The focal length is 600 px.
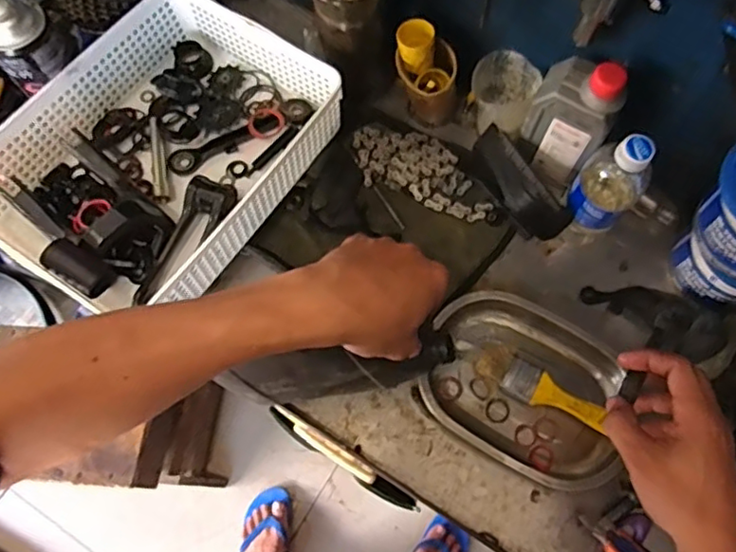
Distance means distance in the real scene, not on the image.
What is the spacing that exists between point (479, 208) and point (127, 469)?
74.5 cm

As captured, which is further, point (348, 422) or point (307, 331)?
point (348, 422)

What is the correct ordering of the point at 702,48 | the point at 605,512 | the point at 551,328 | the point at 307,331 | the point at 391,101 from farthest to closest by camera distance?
the point at 391,101
the point at 551,328
the point at 605,512
the point at 702,48
the point at 307,331

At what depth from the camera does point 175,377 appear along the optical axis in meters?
0.366

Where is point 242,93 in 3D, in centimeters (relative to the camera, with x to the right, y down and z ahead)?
(-14.3, -21.1, 69.6)

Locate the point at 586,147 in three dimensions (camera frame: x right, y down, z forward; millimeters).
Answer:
(219, -129, 582)

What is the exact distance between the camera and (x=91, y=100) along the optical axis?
663mm

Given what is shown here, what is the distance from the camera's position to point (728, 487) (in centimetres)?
39.5

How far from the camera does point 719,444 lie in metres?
0.403

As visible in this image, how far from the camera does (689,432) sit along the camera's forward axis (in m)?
0.406

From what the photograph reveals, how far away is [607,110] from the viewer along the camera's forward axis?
52.9cm

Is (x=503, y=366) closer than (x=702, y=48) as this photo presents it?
No

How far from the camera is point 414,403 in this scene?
60.6 centimetres

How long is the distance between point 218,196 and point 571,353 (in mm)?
398

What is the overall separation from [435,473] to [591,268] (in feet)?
0.901

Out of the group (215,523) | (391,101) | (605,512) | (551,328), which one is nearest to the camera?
(605,512)

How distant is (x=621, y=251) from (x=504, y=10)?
0.951 feet

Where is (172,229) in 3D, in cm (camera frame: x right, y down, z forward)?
(-19.9, -4.9, 63.1)

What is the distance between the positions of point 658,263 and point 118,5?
2.153 feet

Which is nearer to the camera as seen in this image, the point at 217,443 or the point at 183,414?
the point at 183,414

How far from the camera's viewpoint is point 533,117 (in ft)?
1.934

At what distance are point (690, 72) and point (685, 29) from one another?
45mm

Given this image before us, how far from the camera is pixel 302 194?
0.664 meters
